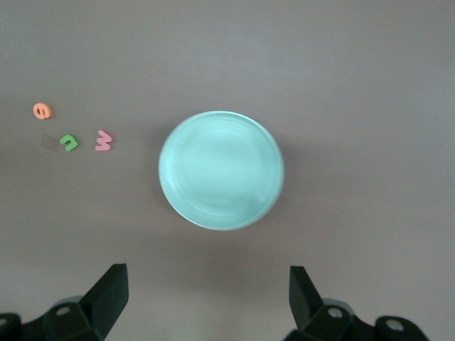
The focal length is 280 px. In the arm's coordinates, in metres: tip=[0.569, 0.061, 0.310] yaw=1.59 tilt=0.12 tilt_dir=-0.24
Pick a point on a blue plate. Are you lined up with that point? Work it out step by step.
Blue plate: at (222, 168)
Spot straight below the gripper: (226, 164)
Gap right in the picture ≈ -0.008 m
Gap up in the picture ≈ -0.007 m
Picture right, in the arm's axes = (cos(yaw), sin(yaw)) = (cos(1.59), sin(1.59)) = (-0.019, 1.000)
Picture up, in the arm's axes = (-sin(yaw), cos(yaw)) = (-1.000, -0.019)
Move = gap right × picture right + gap up × picture up = -0.008 × (-0.019, 1.000) + (-0.007) × (-1.000, -0.019) = (0.007, -0.008) m
Goal = tip + move = (0.569, 0.061) + (0.007, -0.008) = (0.576, 0.053) m
Length of the move = √(0.007² + (-0.008)²) = 0.011 m
Lined up (within 0.02 m)? 0.011 < 0.02, so yes
